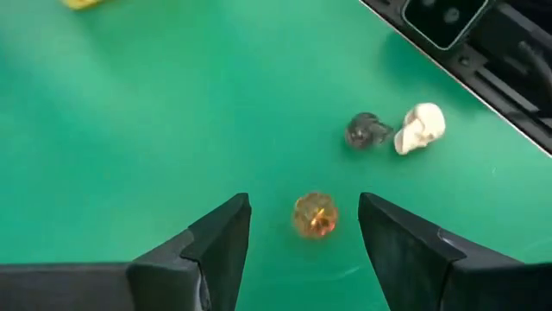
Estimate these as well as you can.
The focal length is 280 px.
> If a robot mixed up left and right and fetched what it thought was the right one of the whitish skull-shaped trinket near (421, 128) and the orange trinket near (314, 215) in this image, which would it bring, the orange trinket near (314, 215) or the whitish skull-shaped trinket near (421, 128)?
the orange trinket
> Swinging the camera left or right would put the dark trinket near (366, 130) closer to the centre of view. Which is it?
right
> Horizontally speaking, is the whitish skull-shaped trinket near (421, 128) between the orange trinket near (314, 215) and the left edge of the image?
no
> Suppose the robot wants the dark trinket near (366, 130) dead centre in its view. Should it rotate the camera right or left?
right
